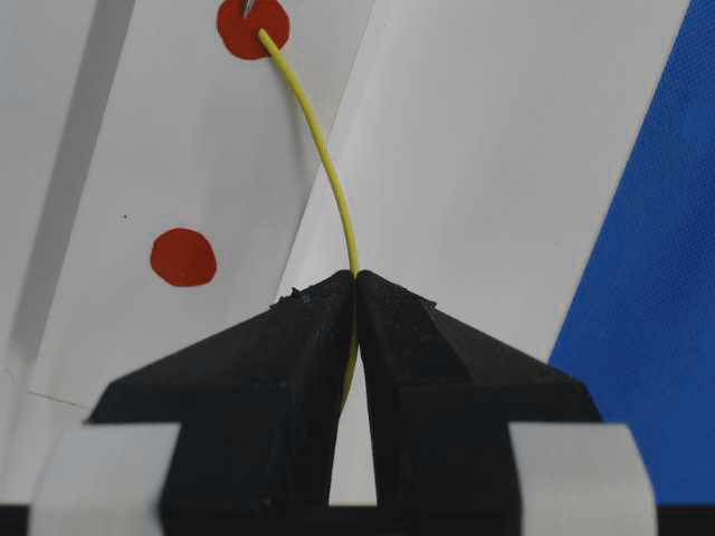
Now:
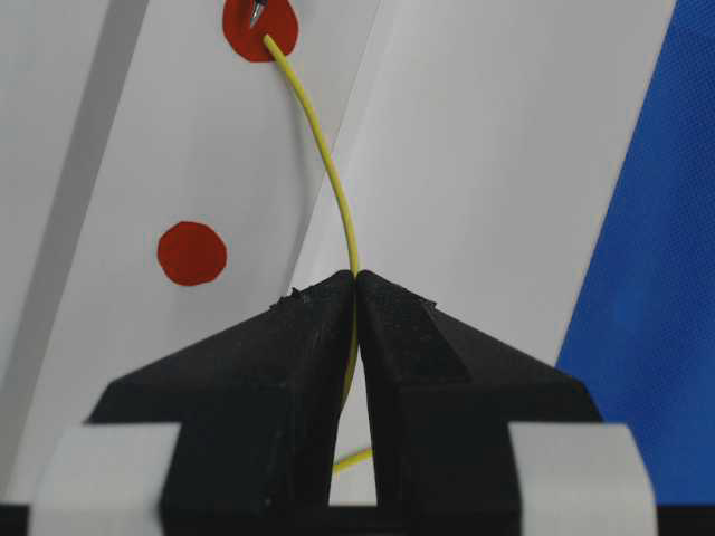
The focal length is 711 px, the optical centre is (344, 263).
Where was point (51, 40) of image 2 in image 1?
out of view
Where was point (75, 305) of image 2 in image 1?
[131, 77]
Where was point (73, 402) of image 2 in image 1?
[128, 182]
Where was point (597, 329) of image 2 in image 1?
[661, 147]
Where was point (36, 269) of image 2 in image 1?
[87, 48]
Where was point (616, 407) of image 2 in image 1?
[675, 230]
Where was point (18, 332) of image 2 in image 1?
[69, 116]
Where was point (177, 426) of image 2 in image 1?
on the gripper
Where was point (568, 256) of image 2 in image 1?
[638, 62]
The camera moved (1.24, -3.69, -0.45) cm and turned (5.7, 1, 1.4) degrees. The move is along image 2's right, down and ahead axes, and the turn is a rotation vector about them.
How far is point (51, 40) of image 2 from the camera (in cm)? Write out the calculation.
Same point in image 1: out of view, so can't triangulate
Estimated depth ≈ 17.9 cm
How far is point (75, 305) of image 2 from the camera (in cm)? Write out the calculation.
Same point in image 1: (131, 77)
Lens distortion: small
Corrected for the turn = (131, 77) rotated by (-5.7, -1, -1.4) degrees = (118, 155)
Shift in y = 155 − 305 = -150 px
Pixels from centre = 155 − 263 = -108 px
Depth = (focal length × move down − pixels from centre × move ahead) / shift = (711 × (-3.69) − (-108) × (-0.45)) / (-150) = (-2623.59 − 48.6) / (-150) = -2672.19 / (-150) = 17.8 cm
